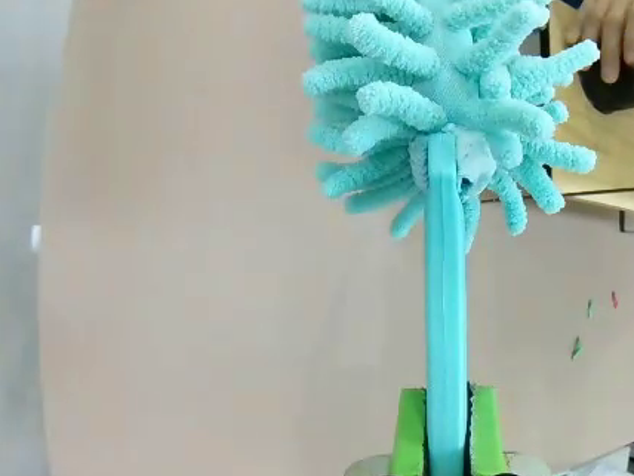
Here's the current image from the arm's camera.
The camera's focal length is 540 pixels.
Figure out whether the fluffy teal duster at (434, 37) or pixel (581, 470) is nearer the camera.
The fluffy teal duster at (434, 37).
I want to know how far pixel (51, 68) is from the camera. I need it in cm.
About 120.3 cm.
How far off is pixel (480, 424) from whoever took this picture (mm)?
About 119 mm.
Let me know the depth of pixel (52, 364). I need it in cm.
About 40.5 cm.
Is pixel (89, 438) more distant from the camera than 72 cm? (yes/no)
No.
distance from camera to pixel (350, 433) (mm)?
About 533 mm.
